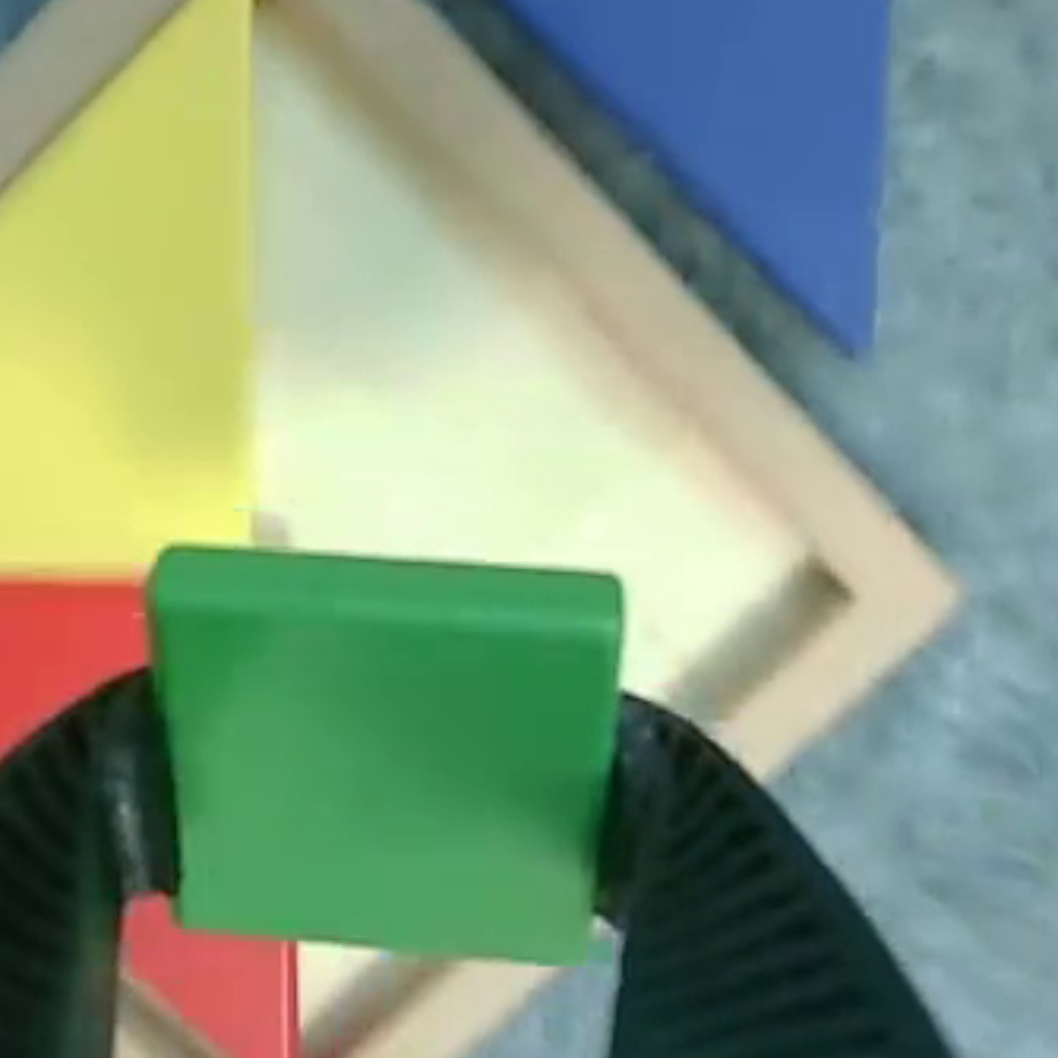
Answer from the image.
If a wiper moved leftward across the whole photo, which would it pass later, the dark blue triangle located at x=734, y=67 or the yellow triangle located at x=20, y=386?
the yellow triangle

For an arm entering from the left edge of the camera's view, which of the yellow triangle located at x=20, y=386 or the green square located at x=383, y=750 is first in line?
the yellow triangle

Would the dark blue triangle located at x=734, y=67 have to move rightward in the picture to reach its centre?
no

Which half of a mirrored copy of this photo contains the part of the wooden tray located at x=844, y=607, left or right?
left

